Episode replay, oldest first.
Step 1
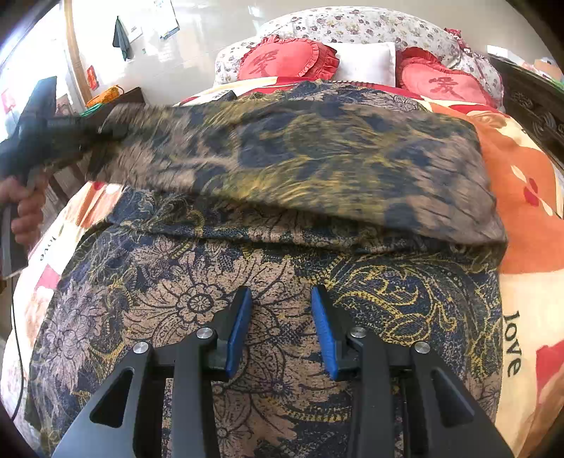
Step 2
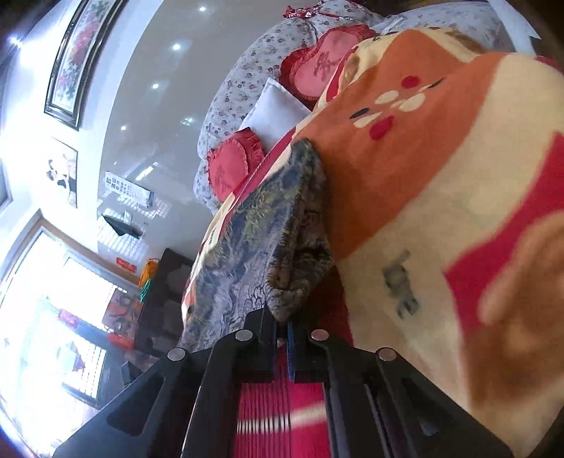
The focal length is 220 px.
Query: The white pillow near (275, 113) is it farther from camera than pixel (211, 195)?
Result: Nope.
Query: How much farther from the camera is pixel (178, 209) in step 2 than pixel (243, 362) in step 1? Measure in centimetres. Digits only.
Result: 147.5
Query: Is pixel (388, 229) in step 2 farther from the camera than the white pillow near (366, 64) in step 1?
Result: Nope.
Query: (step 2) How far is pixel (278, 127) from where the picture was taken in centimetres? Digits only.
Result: 67.7
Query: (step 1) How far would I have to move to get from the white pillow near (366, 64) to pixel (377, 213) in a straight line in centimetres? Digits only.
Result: 71.4
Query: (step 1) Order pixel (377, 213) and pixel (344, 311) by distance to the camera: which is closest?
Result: pixel (344, 311)
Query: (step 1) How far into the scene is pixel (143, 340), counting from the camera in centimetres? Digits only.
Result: 10.9
